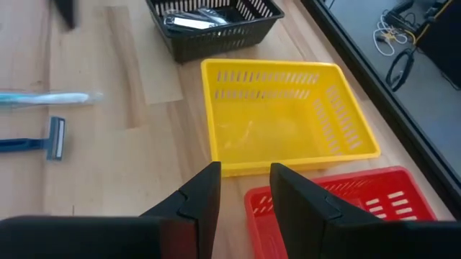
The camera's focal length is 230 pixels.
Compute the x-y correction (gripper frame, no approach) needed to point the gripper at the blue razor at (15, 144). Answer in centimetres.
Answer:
Left 20.0 cm, then down 2.8 cm.
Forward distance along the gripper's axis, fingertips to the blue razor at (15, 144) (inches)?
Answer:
3.6 in.
